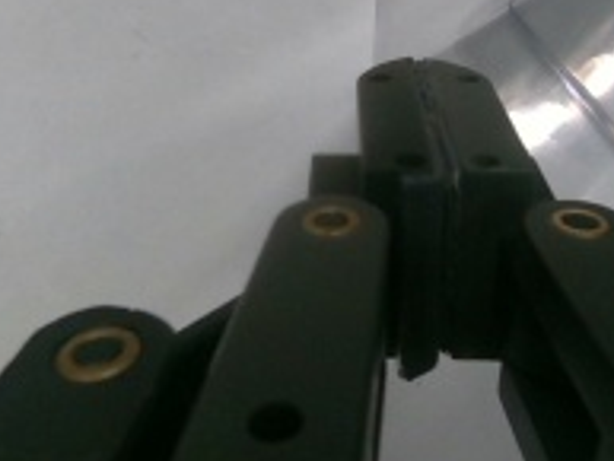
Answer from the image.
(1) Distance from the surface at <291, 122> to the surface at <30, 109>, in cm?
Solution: about 5.7 cm
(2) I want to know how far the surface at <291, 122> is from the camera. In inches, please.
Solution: about 5.9 in
